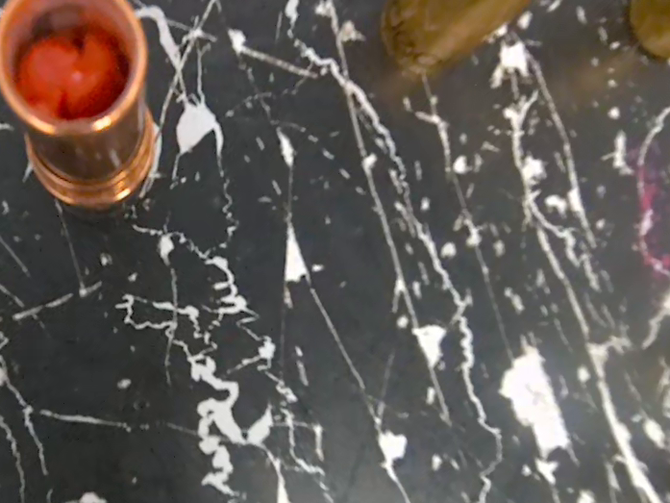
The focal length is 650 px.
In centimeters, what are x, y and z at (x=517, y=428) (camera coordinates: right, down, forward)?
(3.5, 3.4, 14.6)

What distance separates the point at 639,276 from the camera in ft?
0.513

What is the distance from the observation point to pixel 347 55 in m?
0.141

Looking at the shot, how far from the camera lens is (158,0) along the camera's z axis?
12.9cm

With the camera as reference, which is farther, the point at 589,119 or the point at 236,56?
the point at 589,119

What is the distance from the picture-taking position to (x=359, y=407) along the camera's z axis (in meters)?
0.136

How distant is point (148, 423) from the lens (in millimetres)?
123

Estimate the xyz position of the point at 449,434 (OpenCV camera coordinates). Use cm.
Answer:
(2.1, 3.5, 14.2)

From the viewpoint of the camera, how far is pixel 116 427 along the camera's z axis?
0.397 ft

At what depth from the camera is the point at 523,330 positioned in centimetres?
14.8

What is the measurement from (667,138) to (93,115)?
13.1cm

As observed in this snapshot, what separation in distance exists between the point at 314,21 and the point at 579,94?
57 millimetres

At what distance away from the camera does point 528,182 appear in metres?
0.151

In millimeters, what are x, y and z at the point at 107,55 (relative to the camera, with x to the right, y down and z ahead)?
(-25, -20, 66)

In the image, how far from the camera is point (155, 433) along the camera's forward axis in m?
0.123

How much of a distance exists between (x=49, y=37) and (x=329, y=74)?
0.080 m

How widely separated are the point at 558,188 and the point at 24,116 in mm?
118

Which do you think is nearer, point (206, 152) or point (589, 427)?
point (206, 152)

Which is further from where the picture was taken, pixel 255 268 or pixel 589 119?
pixel 589 119

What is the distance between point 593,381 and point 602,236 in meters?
0.028

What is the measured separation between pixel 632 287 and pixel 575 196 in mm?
21
